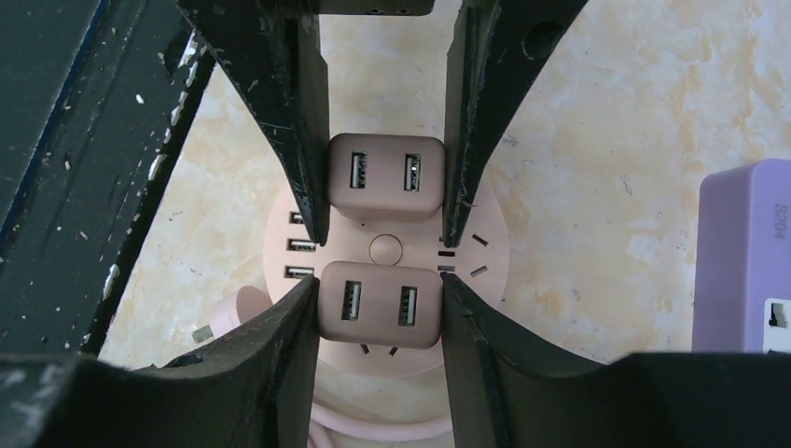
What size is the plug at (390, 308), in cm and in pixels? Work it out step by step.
Actual span ≈ 3.9 cm
Edge pixels: (318, 302), (440, 313)
Apparent span = √((440 − 318)² + (313 − 302)²) = 122 px
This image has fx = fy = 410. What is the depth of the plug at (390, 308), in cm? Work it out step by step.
Distance = focal length × actual span / apparent span = 410 × 3.9 / 122 = 13.1 cm
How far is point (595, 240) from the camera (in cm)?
20.3
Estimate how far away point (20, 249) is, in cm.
20.9
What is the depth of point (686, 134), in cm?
20.8
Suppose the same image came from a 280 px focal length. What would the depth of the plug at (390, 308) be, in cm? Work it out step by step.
Distance = focal length × actual span / apparent span = 280 × 3.9 / 122 = 9.0 cm
